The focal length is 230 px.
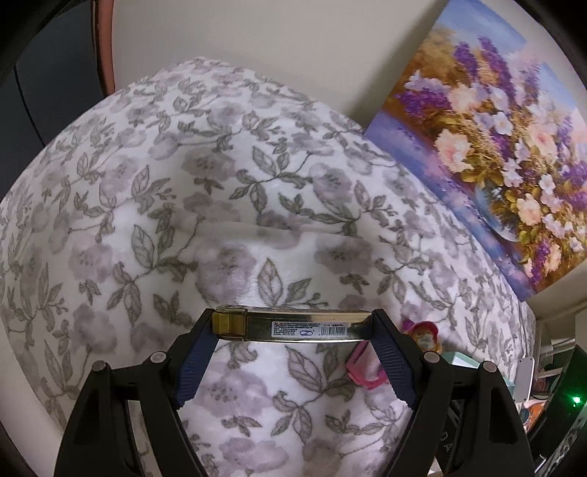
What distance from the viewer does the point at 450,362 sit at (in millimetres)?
210

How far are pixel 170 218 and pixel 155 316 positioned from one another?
0.11 metres

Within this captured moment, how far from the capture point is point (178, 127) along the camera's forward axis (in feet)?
0.92

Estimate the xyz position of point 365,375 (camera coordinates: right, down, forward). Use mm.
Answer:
(74, 124, 194)

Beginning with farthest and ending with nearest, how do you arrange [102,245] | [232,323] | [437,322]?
1. [437,322]
2. [102,245]
3. [232,323]

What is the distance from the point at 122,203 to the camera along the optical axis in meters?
0.21

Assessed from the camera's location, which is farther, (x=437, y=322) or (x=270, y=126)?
(x=270, y=126)

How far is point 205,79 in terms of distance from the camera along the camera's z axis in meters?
0.35

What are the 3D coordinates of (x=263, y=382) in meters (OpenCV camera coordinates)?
(-0.028, 0.125, 0.188)

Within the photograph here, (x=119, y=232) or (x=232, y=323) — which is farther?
(x=119, y=232)

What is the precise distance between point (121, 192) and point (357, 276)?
12.34 inches

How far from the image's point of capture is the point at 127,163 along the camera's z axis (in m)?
0.23

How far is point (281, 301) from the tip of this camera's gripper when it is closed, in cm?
9.5

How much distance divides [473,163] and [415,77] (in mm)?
179

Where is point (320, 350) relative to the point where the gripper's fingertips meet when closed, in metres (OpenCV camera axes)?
(0.028, 0.065, 0.083)

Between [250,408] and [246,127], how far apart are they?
0.37m

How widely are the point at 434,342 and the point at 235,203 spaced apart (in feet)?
0.88

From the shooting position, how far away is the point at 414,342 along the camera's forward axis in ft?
0.26

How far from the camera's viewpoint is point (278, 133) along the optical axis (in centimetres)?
31.7

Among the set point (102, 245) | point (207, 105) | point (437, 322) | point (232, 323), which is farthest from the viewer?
point (207, 105)

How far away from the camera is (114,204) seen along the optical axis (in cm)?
21.0

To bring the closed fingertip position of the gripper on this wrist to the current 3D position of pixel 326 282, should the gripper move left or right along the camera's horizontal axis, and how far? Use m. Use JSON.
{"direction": "right", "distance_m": 0.038}

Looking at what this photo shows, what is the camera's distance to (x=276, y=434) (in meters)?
0.17

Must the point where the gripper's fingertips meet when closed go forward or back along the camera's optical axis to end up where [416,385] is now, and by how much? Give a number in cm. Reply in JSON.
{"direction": "back", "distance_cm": 7.0}

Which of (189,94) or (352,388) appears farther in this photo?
(189,94)

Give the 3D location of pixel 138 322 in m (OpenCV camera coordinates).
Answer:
(-0.151, 0.069, 0.176)

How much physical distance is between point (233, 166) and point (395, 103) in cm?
29.5
